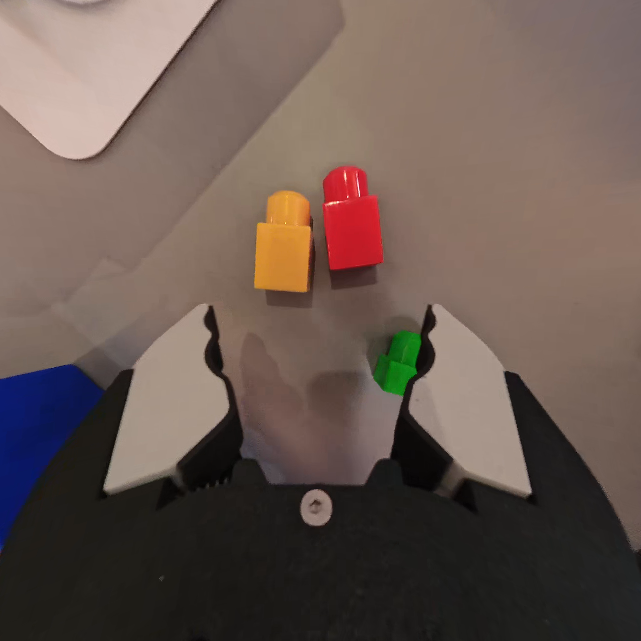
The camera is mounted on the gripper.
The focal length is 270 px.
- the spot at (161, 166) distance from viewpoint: 0.182 metres
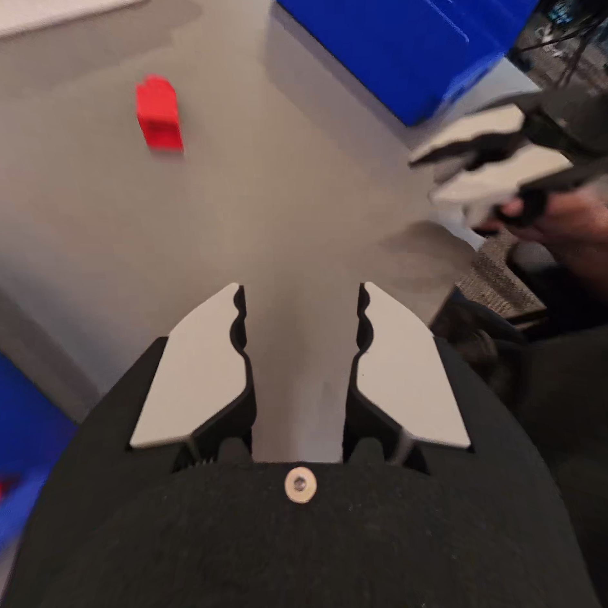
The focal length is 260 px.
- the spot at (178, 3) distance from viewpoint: 0.314 metres
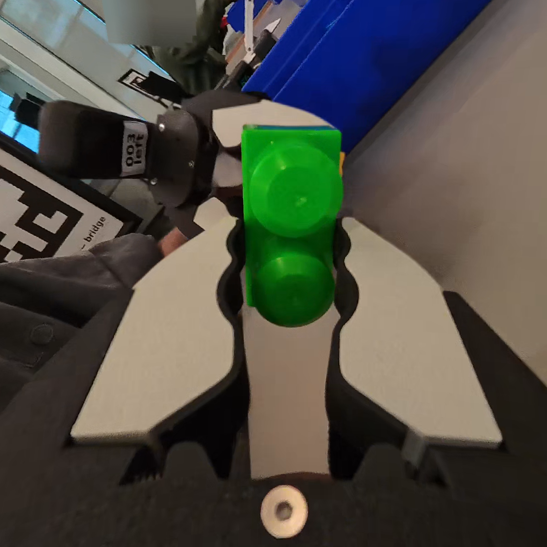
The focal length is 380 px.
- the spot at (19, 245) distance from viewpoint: 0.656 metres
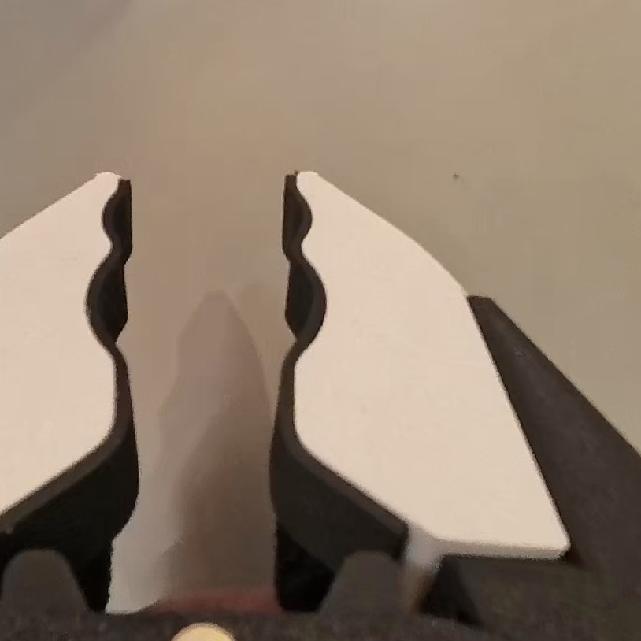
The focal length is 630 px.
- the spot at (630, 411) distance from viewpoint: 0.184 metres
